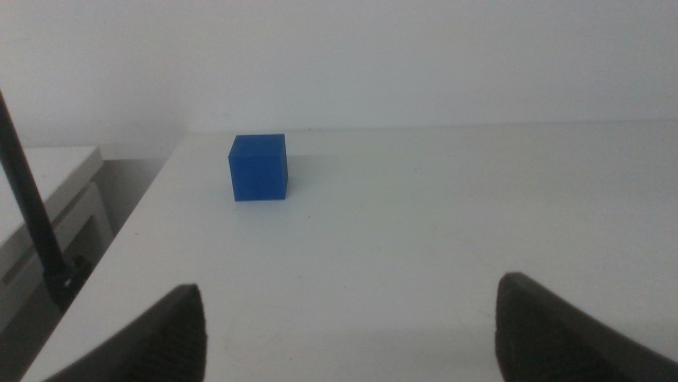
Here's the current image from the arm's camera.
Query: Is the grey stand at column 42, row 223 within a radius of 900 millimeters around the gripper fingertips? Yes or no?
Result: yes
Query: Where is the blue cube left-right relative to the gripper fingers, and how far?
Result: I need to move sideways to line up with the blue cube, and the move is 82 millimeters to the left.
Query: Project the fingertip-to-blue cube vector onto the approach axis: how long is it?
Result: Counting only the direction the gripper points, the blue cube is ahead of the jaw tips by 349 millimeters.
